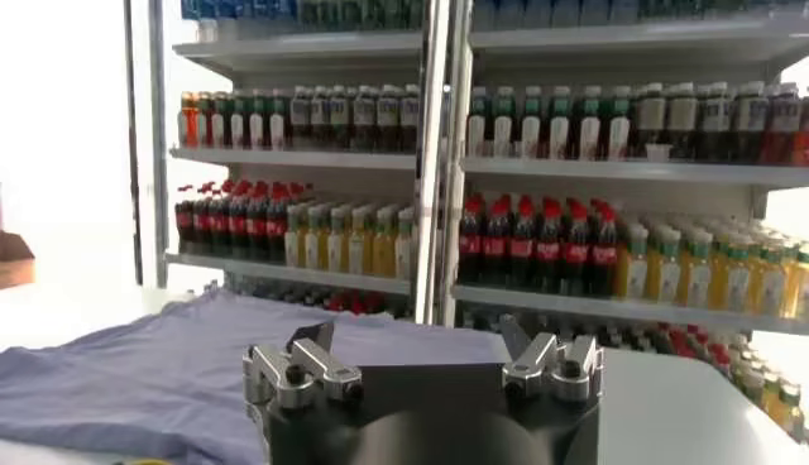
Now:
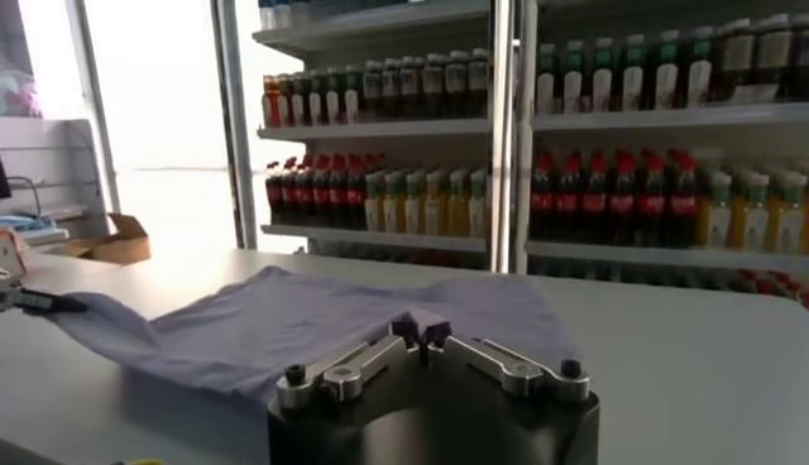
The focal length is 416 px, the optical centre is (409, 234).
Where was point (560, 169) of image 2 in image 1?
[489, 213]
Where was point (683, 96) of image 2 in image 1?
[604, 149]
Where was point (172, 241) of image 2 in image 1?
[65, 266]
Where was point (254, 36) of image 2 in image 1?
[175, 48]
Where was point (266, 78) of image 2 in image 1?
[184, 95]
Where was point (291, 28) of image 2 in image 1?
[217, 44]
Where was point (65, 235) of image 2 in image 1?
out of view
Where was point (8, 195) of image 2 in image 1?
out of view
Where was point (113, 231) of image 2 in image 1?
out of view
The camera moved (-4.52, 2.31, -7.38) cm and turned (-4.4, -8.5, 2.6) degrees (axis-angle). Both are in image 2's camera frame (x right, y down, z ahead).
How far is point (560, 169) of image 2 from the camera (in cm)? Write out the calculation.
In image 1: (489, 213)
Lens distortion: small
Without the rotation = (489, 213) rotated by (4.4, 8.5, -2.6) degrees = (554, 174)
Disparity in x = 554 - 560 = -6 px, too small to triangulate
Depth ≈ 119.3 cm
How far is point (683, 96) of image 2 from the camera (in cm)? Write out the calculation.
In image 1: (604, 149)
Lens distortion: small
Without the rotation = (604, 149) rotated by (4.4, 8.5, -2.6) degrees = (685, 95)
Disparity in x = 685 - 683 = 2 px, too small to triangulate
Depth ≈ 105.1 cm
